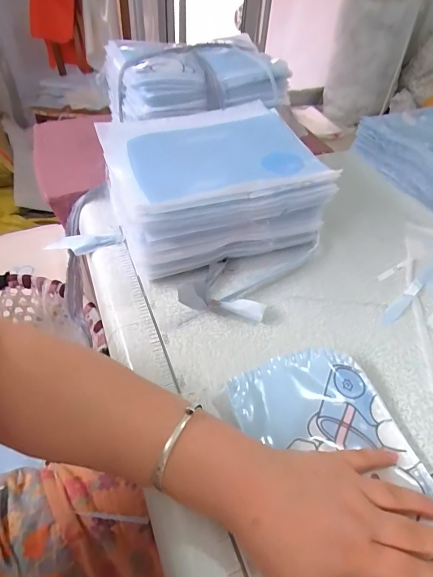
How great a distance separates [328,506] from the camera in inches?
9.34

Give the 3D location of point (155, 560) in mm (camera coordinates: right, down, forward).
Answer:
(-62, 277, 364)

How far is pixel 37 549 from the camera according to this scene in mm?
341

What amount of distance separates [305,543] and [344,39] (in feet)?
8.95

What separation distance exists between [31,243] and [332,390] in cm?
109.5

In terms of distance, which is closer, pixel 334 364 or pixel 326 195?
pixel 334 364

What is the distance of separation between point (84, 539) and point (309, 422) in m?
0.25

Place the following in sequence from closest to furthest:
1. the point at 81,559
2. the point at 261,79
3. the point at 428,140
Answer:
the point at 81,559 < the point at 261,79 < the point at 428,140

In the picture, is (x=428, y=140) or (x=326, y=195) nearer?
(x=326, y=195)

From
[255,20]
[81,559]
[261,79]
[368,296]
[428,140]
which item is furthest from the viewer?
[255,20]

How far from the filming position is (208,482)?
0.771ft

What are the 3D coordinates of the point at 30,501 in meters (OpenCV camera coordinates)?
(-0.193, 0.222, 0.372)

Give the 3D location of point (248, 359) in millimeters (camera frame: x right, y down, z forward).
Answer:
(33, 72, 365)

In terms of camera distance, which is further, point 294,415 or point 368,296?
point 368,296

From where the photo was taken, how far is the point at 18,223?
130.6 centimetres

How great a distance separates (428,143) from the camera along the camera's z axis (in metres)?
1.78

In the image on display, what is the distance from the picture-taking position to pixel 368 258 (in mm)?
476

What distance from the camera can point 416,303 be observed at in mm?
419

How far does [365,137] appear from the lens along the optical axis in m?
1.92

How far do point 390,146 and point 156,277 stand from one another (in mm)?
1898

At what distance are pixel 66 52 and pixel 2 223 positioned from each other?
95.6cm

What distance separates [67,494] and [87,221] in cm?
36.0

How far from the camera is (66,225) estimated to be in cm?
54.9
